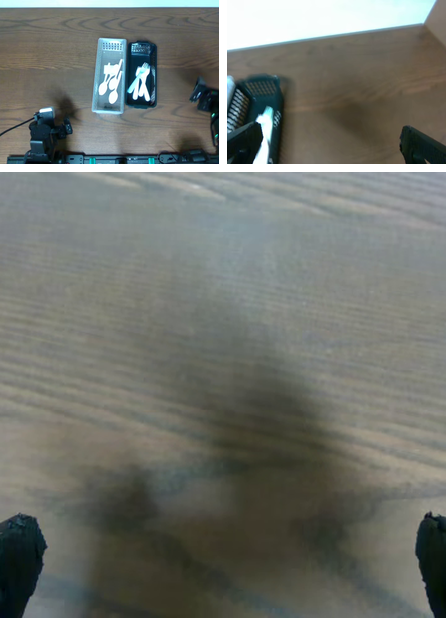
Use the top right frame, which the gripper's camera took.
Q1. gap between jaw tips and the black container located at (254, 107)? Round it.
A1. The black container located at (254, 107) is 42 centimeters away.

